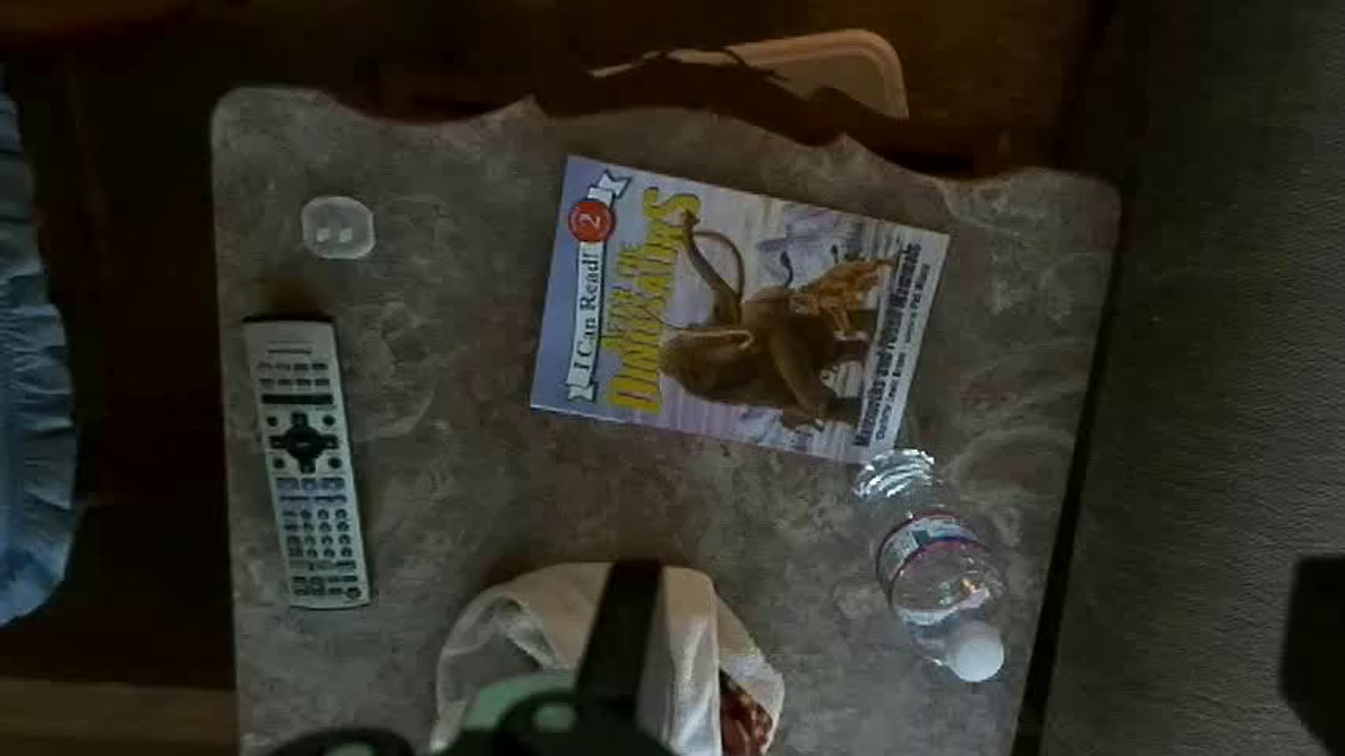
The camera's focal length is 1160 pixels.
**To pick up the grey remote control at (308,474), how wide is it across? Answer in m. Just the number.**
0.05

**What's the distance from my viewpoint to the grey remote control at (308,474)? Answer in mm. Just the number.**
698

